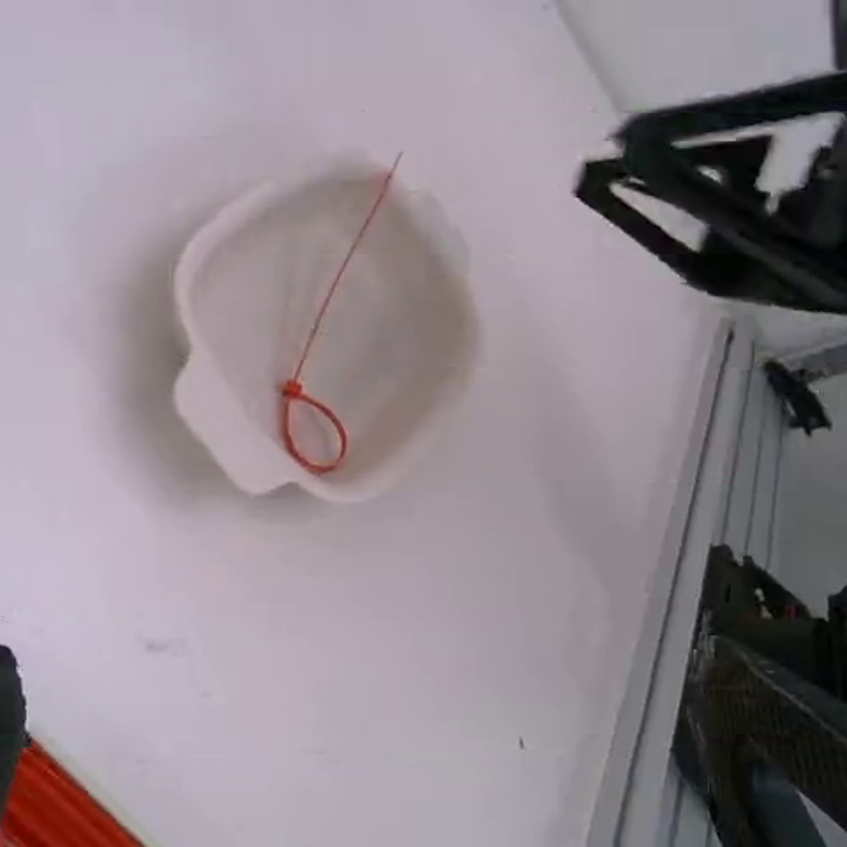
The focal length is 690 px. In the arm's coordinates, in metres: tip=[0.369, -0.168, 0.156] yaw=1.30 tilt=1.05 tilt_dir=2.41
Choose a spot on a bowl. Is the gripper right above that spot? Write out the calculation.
Bowl: pixel (202, 397)
Going straight down, the gripper lands at: (14, 718)
Gap right in the picture ≈ 0.036 m
Gap up in the picture ≈ 0.115 m
Picture right, in the arm's axes = (cos(yaw), sin(yaw)) = (cos(1.30), sin(1.30)) = (0.267, 0.964)
Picture up, in the arm's axes = (-sin(yaw), cos(yaw)) = (-0.964, 0.267)
Move = gap right · picture right + gap up · picture up = 0.036 · (0.267, 0.964) + 0.115 · (-0.964, 0.267) = (-0.101, 0.065) m
Goal = tip + move = (0.369, -0.168) + (-0.101, 0.065) = (0.268, -0.103) m
Length of the move = √((-0.101)² + 0.065²) = 0.120 m
Lined up (within 0.02 m)? 0.120 ≥ 0.02, so no
